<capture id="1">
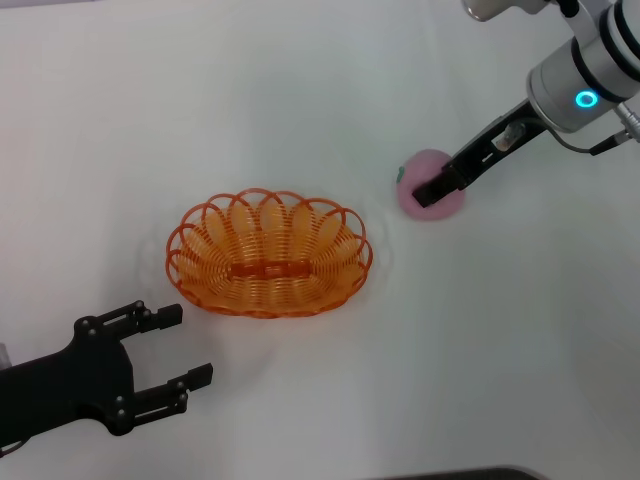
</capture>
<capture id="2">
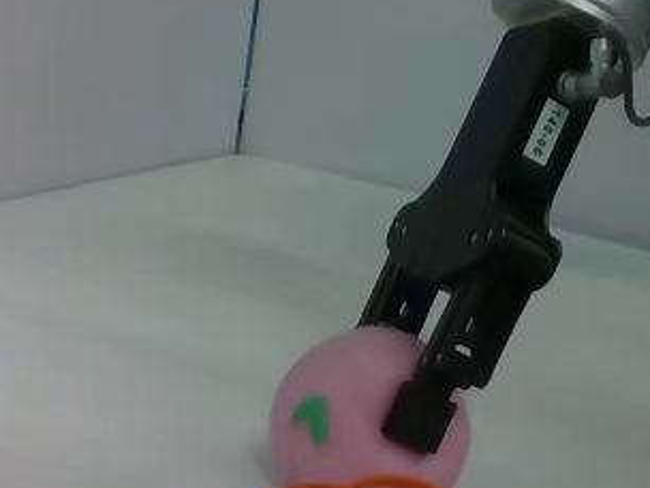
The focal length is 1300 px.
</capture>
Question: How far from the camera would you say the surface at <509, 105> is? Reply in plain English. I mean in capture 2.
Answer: Its depth is about 38.9 centimetres.

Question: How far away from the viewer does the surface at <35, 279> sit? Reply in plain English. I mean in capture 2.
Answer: Depth: 57.8 centimetres.

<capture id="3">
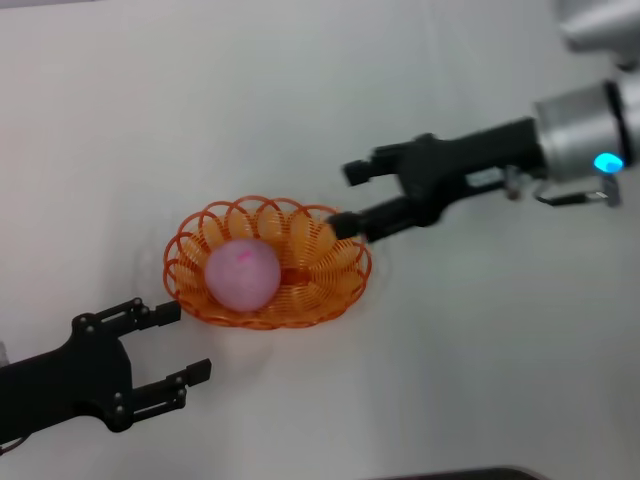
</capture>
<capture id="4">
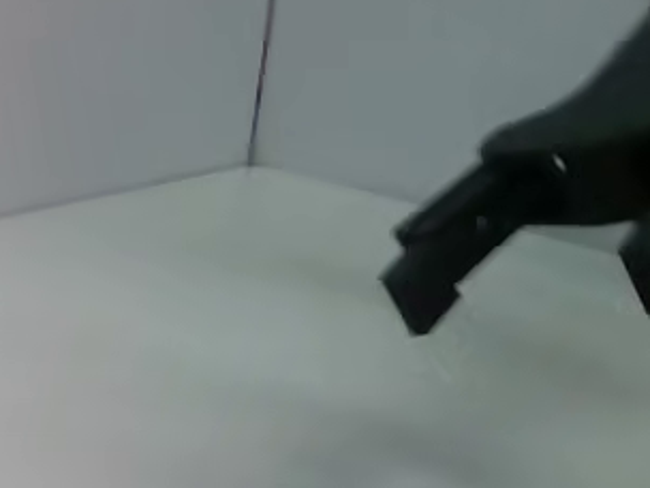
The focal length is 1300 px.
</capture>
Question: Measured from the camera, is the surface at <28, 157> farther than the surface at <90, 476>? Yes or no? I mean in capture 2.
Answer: Yes.

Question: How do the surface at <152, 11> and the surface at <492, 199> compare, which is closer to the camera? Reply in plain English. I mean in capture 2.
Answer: The surface at <492, 199>, I think.

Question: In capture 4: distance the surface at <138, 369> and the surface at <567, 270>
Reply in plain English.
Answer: Roughly 32.8 centimetres in a straight line.

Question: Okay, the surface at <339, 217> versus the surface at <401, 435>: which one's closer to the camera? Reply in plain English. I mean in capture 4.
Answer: Should be the surface at <401, 435>.

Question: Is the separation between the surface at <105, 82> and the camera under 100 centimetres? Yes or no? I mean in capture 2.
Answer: Yes.

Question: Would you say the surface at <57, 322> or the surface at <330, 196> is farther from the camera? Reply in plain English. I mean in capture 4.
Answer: The surface at <330, 196> sits farther back.

